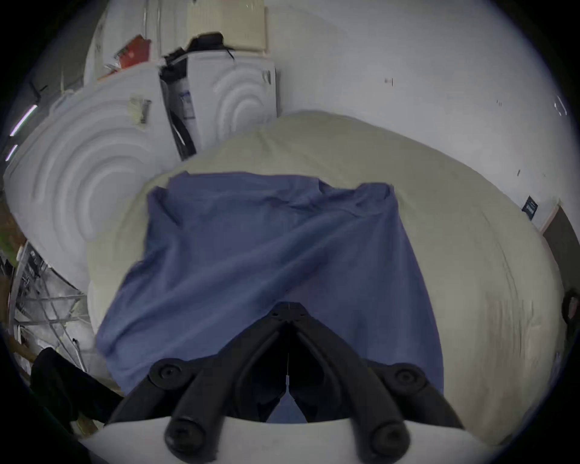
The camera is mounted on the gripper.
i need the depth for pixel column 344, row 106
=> About 75.9cm
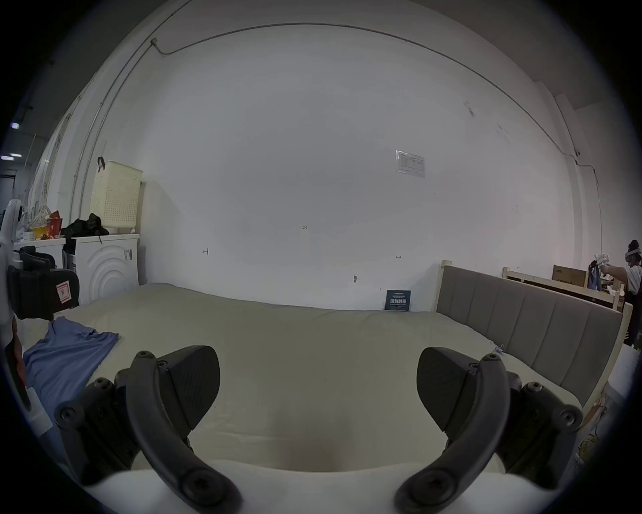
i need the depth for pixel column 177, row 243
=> About 109.4cm
